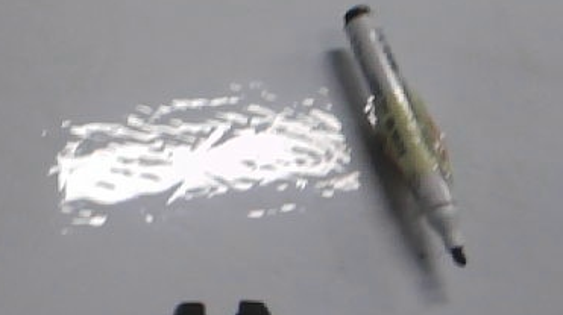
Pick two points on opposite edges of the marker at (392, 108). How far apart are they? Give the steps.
Real size ~ 10.6 cm
Edge pixels: (344, 24), (459, 224)
Apparent size = sqrt((459 - 344)**2 + (224 - 24)**2) = 231 px
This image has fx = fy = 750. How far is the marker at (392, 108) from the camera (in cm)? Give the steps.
Distance = focal length * real size / apparent size = 750 * 10.6 / 231 = 34.4 cm
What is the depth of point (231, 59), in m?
0.335
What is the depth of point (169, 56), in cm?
33.0
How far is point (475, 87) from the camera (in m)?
0.355
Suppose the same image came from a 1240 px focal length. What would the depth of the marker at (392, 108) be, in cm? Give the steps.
Distance = focal length * real size / apparent size = 1240 * 10.6 / 231 = 56.9 cm
